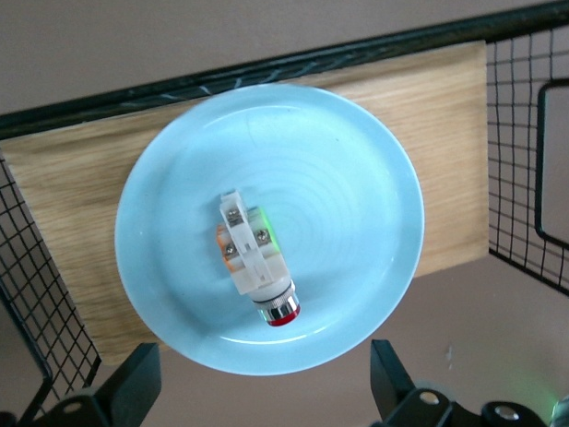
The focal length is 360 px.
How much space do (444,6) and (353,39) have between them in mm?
104

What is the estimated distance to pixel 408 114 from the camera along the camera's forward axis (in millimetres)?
224

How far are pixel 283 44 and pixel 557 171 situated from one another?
1.270 ft

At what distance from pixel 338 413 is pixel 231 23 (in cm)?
51.1

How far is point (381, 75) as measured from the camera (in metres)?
0.214

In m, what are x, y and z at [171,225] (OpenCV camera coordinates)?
(-0.068, 0.007, 0.215)

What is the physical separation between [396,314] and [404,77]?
1.132ft

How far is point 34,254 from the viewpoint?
0.366m

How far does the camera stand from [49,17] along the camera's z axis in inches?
12.13

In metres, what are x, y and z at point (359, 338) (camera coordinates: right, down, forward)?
(0.052, 0.087, 0.246)

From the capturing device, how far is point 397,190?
23.0 centimetres

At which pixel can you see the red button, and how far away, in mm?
(256,259), 192 mm

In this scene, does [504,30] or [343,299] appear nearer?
[504,30]

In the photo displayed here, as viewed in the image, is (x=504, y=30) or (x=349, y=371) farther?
(x=349, y=371)

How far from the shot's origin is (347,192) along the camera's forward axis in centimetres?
23.1

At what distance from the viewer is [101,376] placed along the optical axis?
0.361m

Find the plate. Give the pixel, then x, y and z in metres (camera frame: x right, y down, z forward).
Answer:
(337, 201), at (0.035, -0.008, 0.233)

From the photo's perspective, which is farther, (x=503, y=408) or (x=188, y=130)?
(x=188, y=130)

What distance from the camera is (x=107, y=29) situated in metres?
0.318
